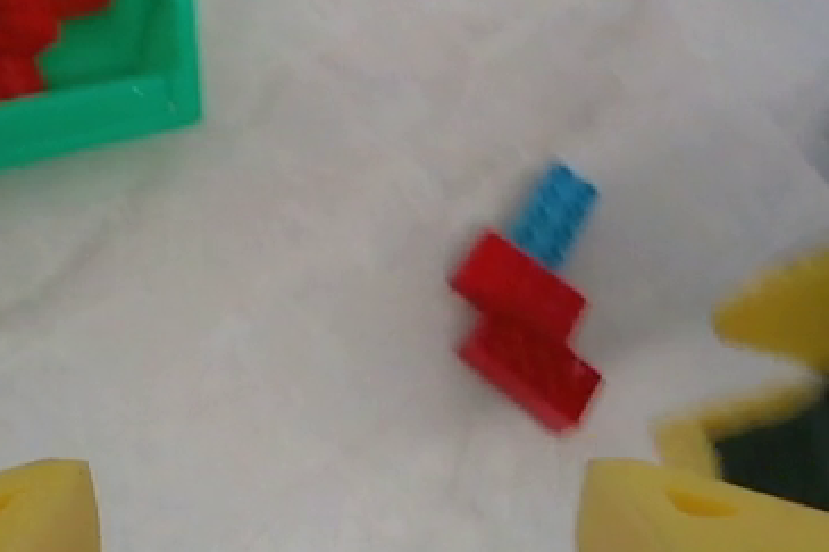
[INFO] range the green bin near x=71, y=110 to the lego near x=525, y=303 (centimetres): 23.4
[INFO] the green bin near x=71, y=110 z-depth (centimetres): 39.7
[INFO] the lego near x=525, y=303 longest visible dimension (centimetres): 6.3
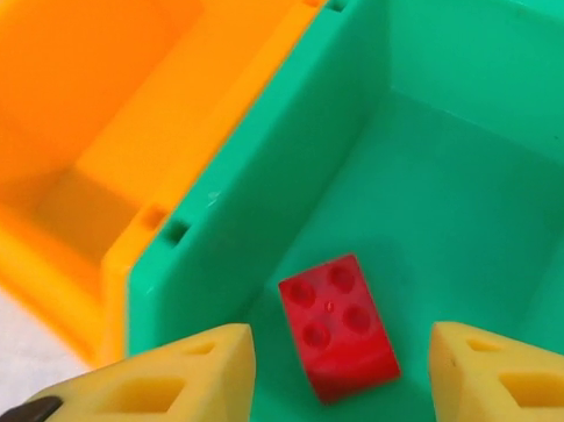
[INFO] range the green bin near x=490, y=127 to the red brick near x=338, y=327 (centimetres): 10.9
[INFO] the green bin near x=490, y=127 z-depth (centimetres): 20.3
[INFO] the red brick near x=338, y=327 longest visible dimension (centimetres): 4.8
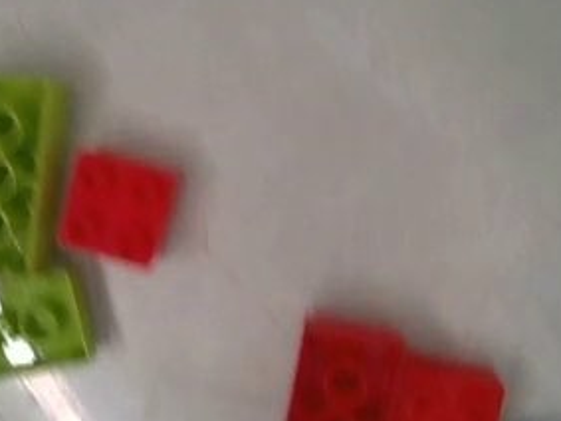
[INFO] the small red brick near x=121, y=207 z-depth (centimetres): 24.5
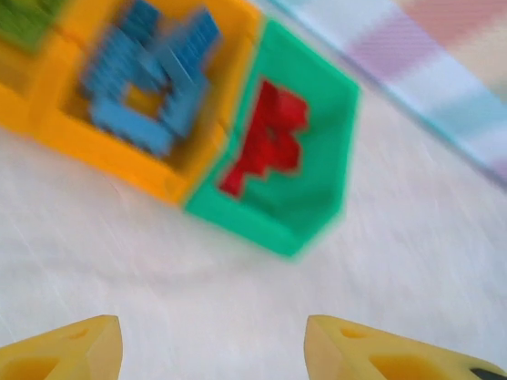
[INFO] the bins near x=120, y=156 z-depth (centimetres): 26.4
